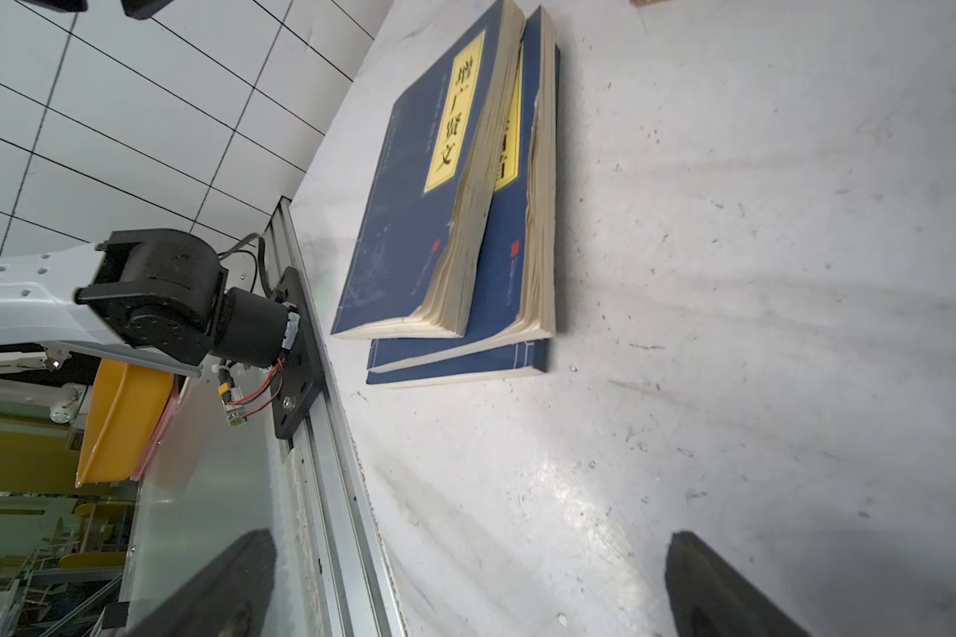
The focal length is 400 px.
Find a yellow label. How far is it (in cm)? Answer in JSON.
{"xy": [466, 65], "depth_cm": 23.9}
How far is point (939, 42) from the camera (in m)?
0.116
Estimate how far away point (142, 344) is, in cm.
32.5
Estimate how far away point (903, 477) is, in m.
0.097
